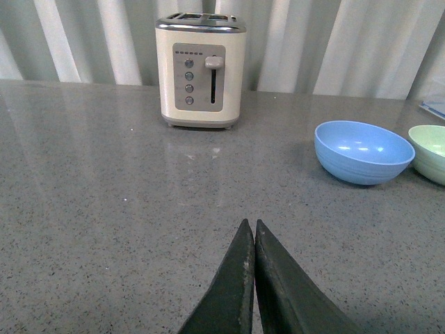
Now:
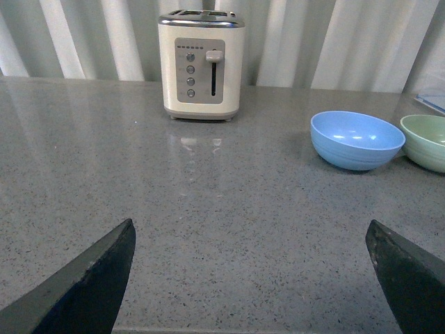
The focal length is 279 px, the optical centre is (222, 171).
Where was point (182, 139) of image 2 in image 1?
[180, 149]
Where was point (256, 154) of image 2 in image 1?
[257, 166]
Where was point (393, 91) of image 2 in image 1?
[398, 97]
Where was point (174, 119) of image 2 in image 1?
[172, 126]
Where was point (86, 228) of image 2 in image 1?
[74, 250]
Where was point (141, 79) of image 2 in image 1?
[138, 83]
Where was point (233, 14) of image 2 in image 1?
[234, 18]
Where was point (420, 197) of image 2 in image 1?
[431, 214]
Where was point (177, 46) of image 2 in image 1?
[175, 52]
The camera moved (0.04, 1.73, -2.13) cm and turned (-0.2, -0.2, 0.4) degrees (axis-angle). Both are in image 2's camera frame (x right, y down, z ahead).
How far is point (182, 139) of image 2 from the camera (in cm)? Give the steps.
In image 1: (180, 149)
Lens distortion: small
With the camera's turn undone = (180, 149) rotated by (0.2, 0.2, -0.4) degrees = (181, 148)
Shift in y = 148 - 139 = 9 px, too small to triangulate
Depth ≈ 49.0 cm
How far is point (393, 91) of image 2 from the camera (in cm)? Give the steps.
In image 1: (398, 97)
Lens distortion: small
With the camera's turn undone = (398, 97) rotated by (0.2, 0.2, -0.4) degrees = (399, 95)
Shift in x = 399 - 393 = 6 px, too small to triangulate
Depth ≈ 79.2 cm
